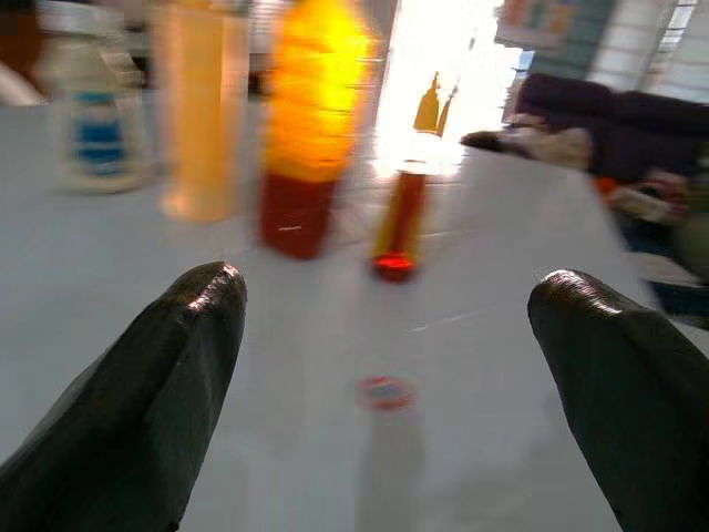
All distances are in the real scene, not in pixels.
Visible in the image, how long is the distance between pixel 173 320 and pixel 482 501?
0.165 metres

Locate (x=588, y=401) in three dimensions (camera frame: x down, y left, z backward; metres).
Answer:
(0.025, -0.042, -0.080)

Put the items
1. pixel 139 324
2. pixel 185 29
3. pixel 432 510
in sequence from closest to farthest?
1. pixel 139 324
2. pixel 432 510
3. pixel 185 29

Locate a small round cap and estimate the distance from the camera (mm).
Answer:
(386, 390), 232 mm

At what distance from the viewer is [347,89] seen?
0.293 meters

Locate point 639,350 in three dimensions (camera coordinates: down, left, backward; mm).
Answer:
(14, -43, -68)

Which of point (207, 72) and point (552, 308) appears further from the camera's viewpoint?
point (207, 72)

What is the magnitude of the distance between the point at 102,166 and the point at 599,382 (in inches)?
15.59

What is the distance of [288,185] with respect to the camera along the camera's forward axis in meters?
0.322

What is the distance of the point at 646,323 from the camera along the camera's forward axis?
0.234 feet

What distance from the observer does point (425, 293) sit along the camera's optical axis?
329mm

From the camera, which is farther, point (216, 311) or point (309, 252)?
point (309, 252)

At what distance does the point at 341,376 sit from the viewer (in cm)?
23.5

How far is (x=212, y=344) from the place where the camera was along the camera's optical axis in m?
0.077

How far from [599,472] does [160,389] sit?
74 mm

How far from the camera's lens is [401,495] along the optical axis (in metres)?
0.181

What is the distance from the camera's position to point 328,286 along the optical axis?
31.4cm
